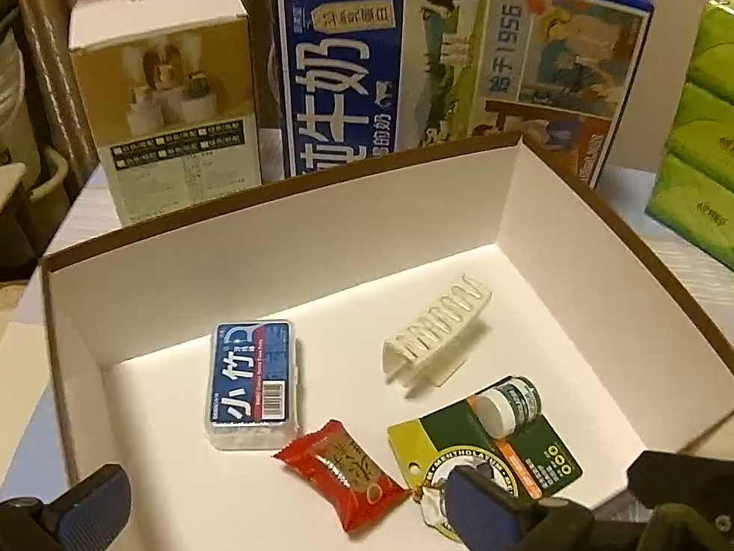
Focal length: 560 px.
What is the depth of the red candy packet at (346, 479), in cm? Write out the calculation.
True span ≈ 6.7 cm
Edge pixels: (304, 435), (382, 516)
Apparent span = √((382 - 304)² + (516 - 435)²) = 112 px
Distance = focal length · true span / apparent span = 560 · 6.7 / 112 = 33.5 cm
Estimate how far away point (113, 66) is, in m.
0.35
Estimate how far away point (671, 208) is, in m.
0.44
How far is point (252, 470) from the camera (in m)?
0.35
